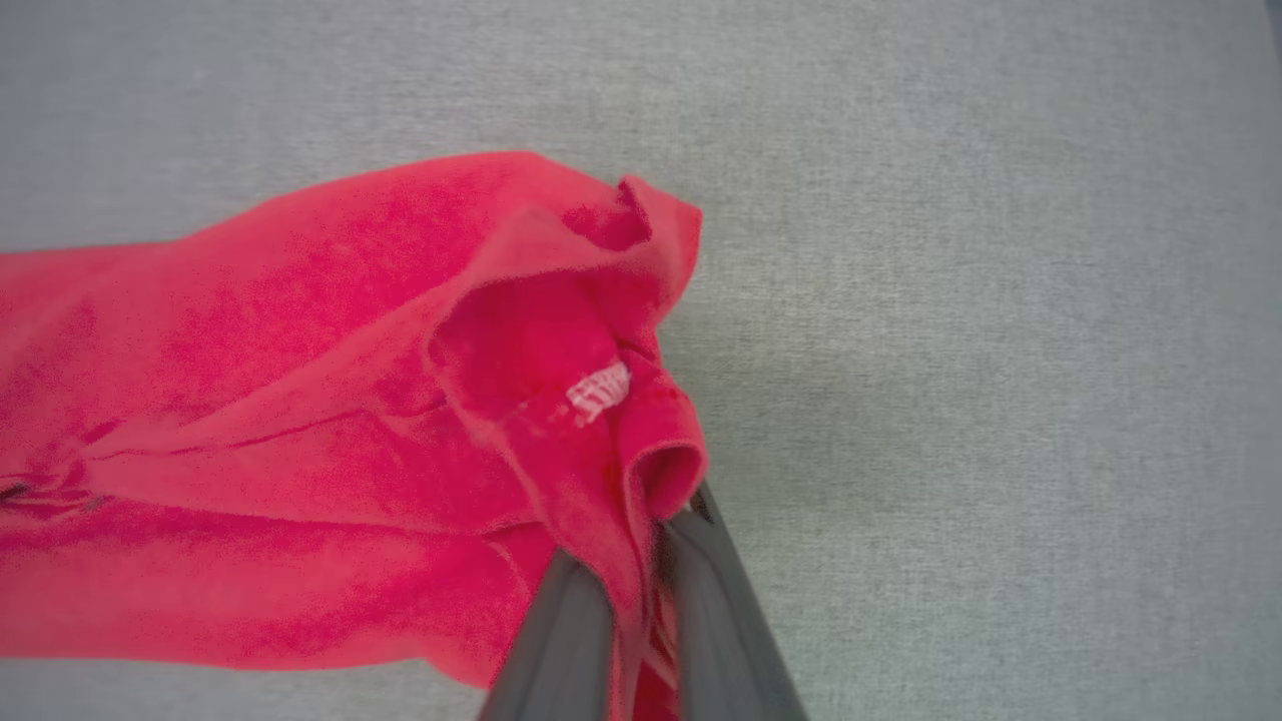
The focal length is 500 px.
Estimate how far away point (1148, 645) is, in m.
0.153
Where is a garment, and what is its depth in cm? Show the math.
Pixel: (330, 421)
Opposite edges: (353, 177), (353, 664)
Apparent size = 664 - 177 = 487 px
True size: about 15.1 cm
Depth = focal length * true size / apparent size = 500 * 15.1 / 487 = 15.5 cm
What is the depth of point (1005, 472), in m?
0.159
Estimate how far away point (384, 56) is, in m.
0.173
